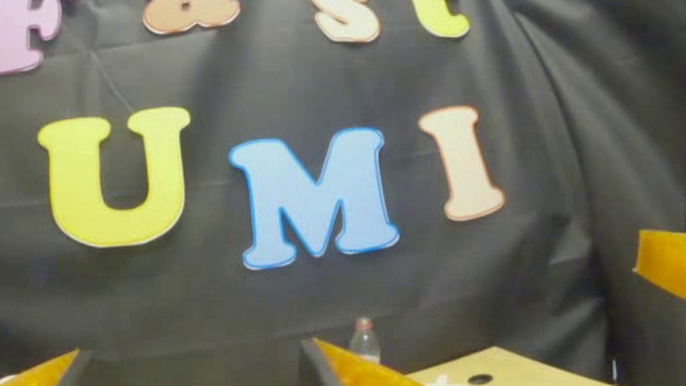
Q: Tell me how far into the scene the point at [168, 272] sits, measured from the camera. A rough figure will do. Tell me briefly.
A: 83 centimetres from the camera.
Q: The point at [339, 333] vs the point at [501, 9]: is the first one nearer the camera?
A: Yes
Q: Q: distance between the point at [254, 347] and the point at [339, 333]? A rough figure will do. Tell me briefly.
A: 20 centimetres or so.
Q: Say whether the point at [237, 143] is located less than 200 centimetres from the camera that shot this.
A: Yes
